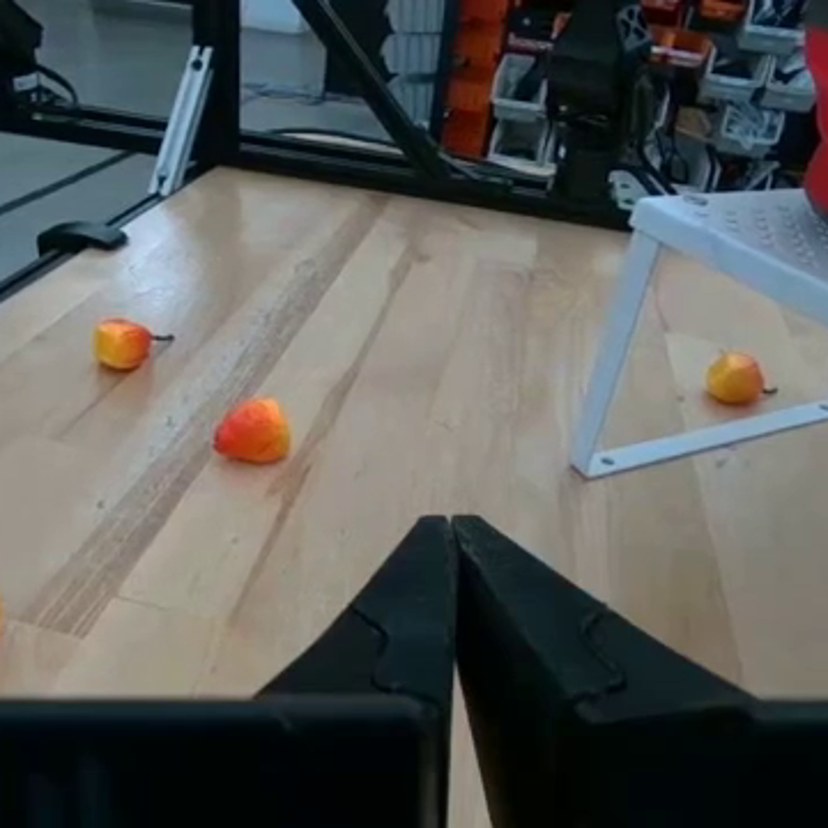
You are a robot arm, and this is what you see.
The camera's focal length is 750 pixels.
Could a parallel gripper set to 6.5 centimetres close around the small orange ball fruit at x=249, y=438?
yep

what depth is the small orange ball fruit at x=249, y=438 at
0.346 metres

